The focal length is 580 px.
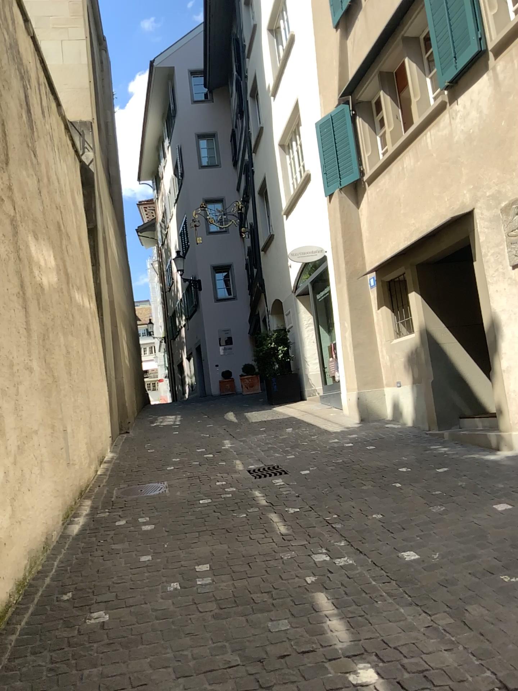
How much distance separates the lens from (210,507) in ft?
16.0

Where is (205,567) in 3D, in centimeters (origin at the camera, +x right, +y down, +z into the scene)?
(-34, 139, 358)

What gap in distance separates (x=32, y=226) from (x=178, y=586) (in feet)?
9.89

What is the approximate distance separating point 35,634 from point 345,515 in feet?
7.69

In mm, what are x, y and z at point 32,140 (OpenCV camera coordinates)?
(-1916, -1709, 4844)

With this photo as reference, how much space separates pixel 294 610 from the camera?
9.72 feet

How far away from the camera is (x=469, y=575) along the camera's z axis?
3201 millimetres

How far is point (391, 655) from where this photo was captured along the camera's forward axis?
8.22 ft

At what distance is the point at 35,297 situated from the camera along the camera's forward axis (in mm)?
4469

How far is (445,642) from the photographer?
2.58m

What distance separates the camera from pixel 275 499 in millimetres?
4992

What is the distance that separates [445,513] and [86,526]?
2.74 meters

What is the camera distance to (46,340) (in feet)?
15.4

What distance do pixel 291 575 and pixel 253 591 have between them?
0.29 m

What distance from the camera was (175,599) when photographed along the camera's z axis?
10.4 feet

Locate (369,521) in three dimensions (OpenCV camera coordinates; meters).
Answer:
(0.80, 1.30, 4.22)
